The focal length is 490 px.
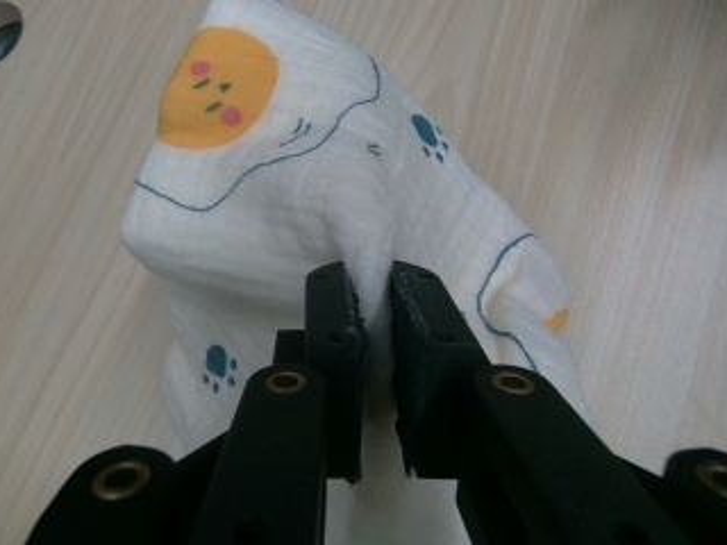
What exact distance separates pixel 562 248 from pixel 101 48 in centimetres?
26.9

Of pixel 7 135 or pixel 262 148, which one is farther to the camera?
pixel 7 135

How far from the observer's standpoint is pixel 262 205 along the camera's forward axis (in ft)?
0.34

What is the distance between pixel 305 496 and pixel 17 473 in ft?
0.79

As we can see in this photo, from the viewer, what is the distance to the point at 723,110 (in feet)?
0.75

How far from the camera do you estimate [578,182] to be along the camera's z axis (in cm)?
22.6

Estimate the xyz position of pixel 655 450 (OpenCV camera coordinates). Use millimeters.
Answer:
(112, 69, 198)

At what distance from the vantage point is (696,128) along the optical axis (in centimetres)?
22.7

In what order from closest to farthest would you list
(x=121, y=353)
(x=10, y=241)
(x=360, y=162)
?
1. (x=360, y=162)
2. (x=121, y=353)
3. (x=10, y=241)

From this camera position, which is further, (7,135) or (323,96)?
(7,135)

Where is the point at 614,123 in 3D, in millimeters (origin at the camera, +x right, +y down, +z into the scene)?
(113, -67, 231)

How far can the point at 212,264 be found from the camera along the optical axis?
0.11m

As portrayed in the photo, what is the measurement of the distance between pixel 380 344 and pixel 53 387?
0.669ft

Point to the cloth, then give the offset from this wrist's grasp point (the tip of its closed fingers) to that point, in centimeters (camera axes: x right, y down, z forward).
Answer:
(298, 171), offset (-1.4, -2.8, -1.5)

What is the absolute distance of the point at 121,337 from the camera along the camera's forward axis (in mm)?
229

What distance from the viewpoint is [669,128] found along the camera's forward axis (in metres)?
0.23

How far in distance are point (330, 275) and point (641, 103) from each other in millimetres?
206

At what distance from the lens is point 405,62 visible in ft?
0.82
